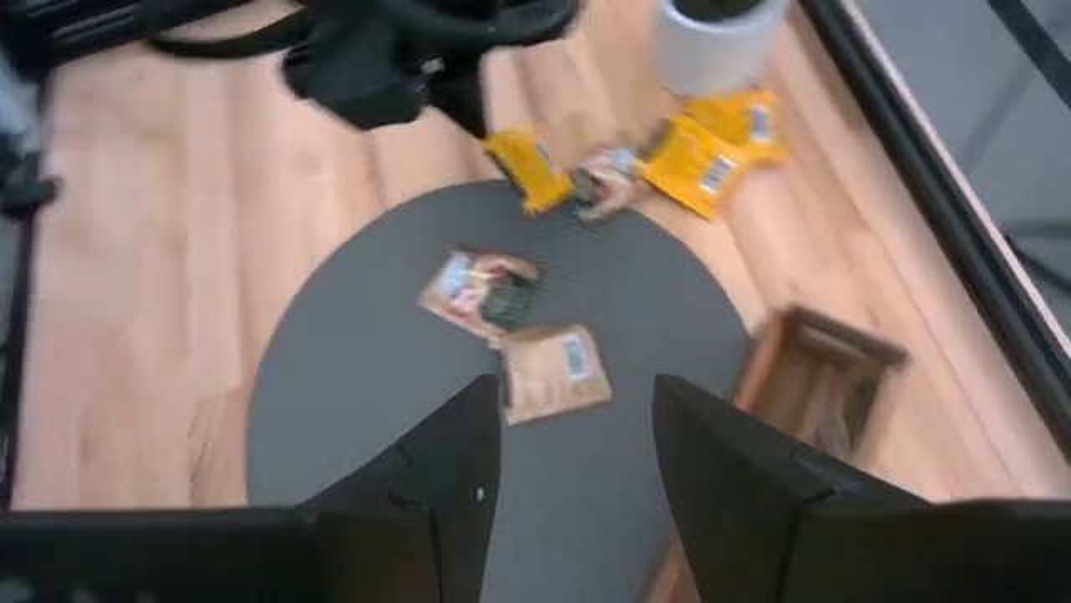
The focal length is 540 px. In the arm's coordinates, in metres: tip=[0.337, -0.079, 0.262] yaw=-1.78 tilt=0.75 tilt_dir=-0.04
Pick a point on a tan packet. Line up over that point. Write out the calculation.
Tan packet: at (559, 382)
Where the gripper would land: (610, 483)
Offset right in the image ≈ -0.031 m
Offset up in the image ≈ 0.066 m
Image right, in the arm's axes = (cos(yaw), sin(yaw)) = (cos(-1.78), sin(-1.78)) = (-0.208, -0.978)
Image up, in the arm's axes = (-sin(yaw), cos(yaw)) = (0.978, -0.208)
Move = offset right × image right + offset up × image up = -0.031 × (-0.208, -0.978) + 0.066 × (0.978, -0.208) = (0.071, 0.017) m
New position = tip + move = (0.337, -0.079) + (0.071, 0.017) = (0.408, -0.062) m
Distance to move = √(0.071² + 0.017²) = 0.073 m
Lined up before the move (within 0.02 m)? 0.073 ≥ 0.02, so no
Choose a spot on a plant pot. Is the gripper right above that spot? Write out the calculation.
Plant pot: at (715, 42)
Where the gripper would land: (610, 483)
Offset right in the image ≈ 0.091 m
Offset up in the image ≈ 0.296 m
Image right, in the arm's axes = (cos(yaw), sin(yaw)) = (cos(-1.78), sin(-1.78)) = (-0.208, -0.978)
Image up, in the arm's axes = (-sin(yaw), cos(yaw)) = (0.978, -0.208)
Move = offset right × image right + offset up × image up = 0.091 × (-0.208, -0.978) + 0.296 × (0.978, -0.208) = (0.271, -0.151) m
New position = tip + move = (0.337, -0.079) + (0.271, -0.151) = (0.608, -0.230) m
Distance to move = √(0.271² + (-0.151)²) = 0.310 m
Lined up (within 0.02 m)? 0.310 ≥ 0.02, so no
